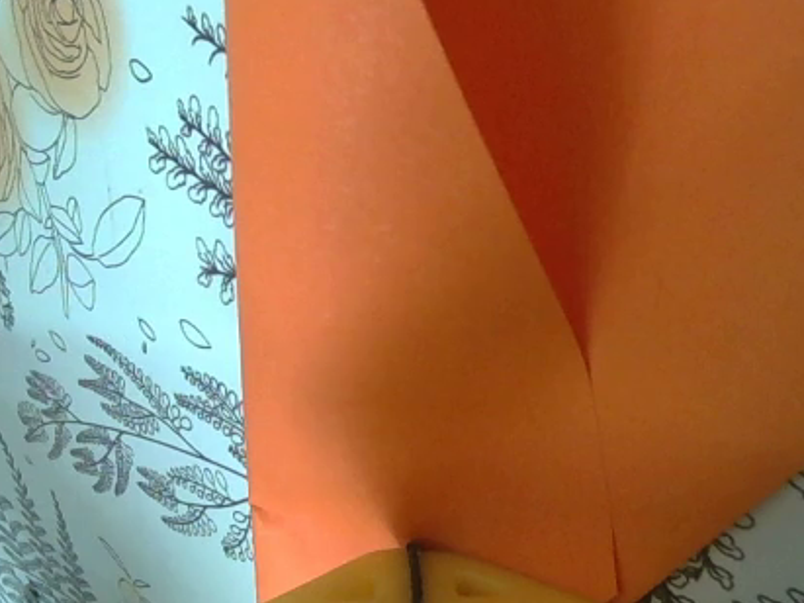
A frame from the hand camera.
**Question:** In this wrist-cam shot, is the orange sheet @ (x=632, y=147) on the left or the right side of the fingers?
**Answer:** right

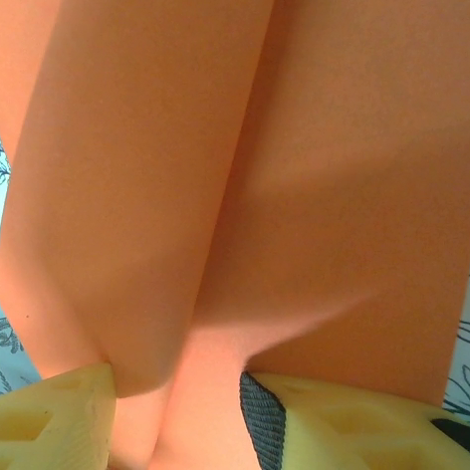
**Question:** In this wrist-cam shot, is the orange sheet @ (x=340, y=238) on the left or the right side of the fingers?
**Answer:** right

